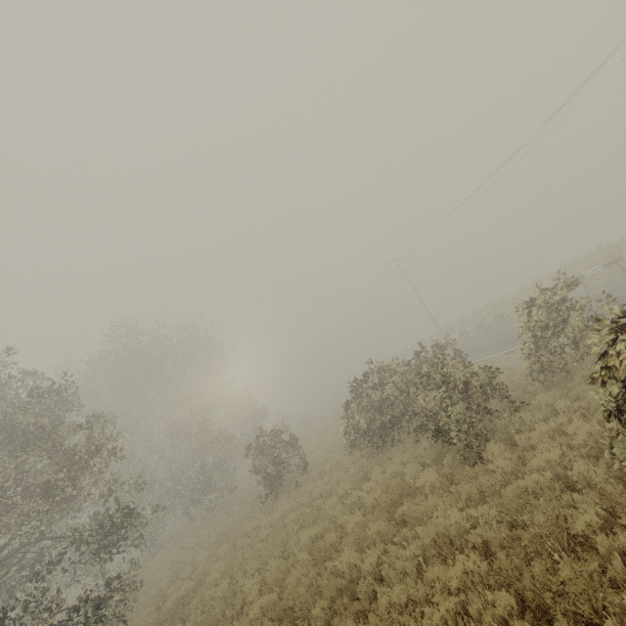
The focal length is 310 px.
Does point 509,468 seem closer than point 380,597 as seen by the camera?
No

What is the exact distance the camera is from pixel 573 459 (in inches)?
240

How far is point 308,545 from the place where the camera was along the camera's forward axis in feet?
31.6

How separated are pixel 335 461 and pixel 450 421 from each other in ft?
29.5

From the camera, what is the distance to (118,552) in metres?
10.7

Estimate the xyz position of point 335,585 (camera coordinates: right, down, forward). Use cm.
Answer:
(48, 573, 658)

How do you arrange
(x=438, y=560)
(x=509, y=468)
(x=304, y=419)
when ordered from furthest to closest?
(x=304, y=419)
(x=509, y=468)
(x=438, y=560)

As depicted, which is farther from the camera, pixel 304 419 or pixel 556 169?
pixel 556 169

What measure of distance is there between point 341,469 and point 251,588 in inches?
259

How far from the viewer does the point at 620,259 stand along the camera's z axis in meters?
17.1

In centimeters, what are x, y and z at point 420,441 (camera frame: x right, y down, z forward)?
(425, 510, 1241)

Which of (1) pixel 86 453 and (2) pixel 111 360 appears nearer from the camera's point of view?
(1) pixel 86 453

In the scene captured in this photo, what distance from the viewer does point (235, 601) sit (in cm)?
912

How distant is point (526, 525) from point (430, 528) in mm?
1713

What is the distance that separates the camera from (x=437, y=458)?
32.3ft

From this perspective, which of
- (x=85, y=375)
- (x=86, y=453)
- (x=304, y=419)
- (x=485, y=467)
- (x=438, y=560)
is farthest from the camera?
(x=304, y=419)

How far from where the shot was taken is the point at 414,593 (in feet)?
17.8

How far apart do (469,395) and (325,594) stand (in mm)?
6233

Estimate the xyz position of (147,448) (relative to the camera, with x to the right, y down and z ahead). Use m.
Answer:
(-13.04, 10.66, 24.62)
